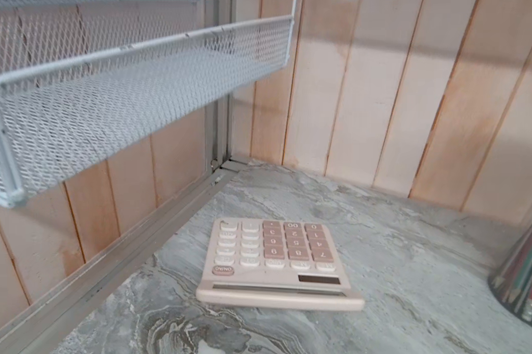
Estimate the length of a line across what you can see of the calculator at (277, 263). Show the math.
Real span ≈ 12.2 cm
Edge pixels: (205, 260), (343, 267)
Apparent span = sqrt((343 - 205)^2 + (267 - 260)^2) = 138 px
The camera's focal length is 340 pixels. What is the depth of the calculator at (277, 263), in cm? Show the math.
Distance from the camera = focal length * real span / apparent span = 340 * 12.2 / 138 = 30.1 cm
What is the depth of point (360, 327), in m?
0.28
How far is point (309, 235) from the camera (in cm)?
34.5
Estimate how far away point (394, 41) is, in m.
0.40
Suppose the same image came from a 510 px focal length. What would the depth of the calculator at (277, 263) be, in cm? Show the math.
Distance from the camera = focal length * real span / apparent span = 510 * 12.2 / 138 = 45.1 cm
